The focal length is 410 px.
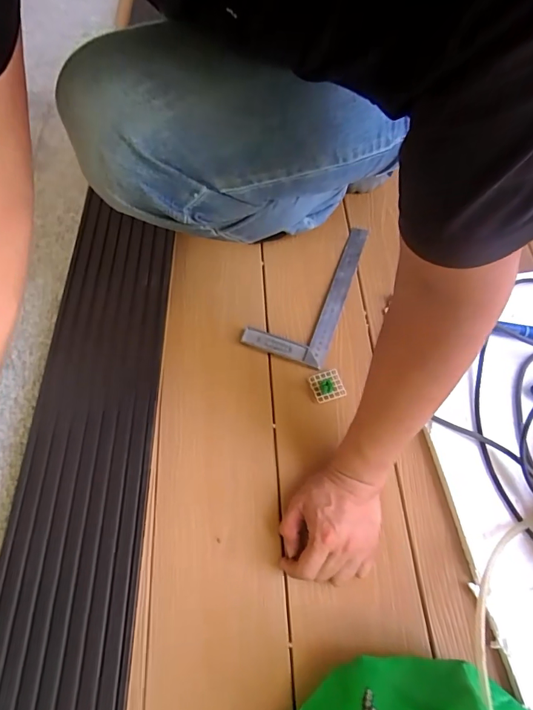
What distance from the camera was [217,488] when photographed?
0.51m

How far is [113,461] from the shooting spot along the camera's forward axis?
50.1 centimetres

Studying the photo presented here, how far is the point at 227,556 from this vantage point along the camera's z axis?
48.1cm

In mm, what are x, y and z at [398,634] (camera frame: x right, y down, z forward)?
(145, 308, 454)

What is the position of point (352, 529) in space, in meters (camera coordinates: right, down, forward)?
(0.094, 0.192, 0.454)

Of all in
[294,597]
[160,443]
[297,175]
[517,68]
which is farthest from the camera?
[160,443]

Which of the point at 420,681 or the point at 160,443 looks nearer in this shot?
the point at 420,681

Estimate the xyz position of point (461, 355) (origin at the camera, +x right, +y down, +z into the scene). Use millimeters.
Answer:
(173, 1, 366)

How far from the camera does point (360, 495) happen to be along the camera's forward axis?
477 mm

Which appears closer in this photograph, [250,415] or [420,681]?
[420,681]

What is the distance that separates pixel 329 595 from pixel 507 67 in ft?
1.62

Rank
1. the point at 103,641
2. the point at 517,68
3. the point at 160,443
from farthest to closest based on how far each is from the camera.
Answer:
the point at 160,443
the point at 103,641
the point at 517,68

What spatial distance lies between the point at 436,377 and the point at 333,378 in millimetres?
211

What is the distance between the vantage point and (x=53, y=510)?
18.70 inches

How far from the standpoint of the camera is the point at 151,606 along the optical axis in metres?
0.46

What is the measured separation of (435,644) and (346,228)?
60.5 centimetres

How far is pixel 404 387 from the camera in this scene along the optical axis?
0.39 m

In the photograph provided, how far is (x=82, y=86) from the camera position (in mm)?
298

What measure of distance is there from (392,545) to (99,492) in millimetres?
357

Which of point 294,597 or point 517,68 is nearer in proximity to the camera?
point 517,68

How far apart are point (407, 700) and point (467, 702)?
5.8 cm

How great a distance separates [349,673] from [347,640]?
0.05 m

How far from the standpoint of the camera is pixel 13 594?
1.434 feet
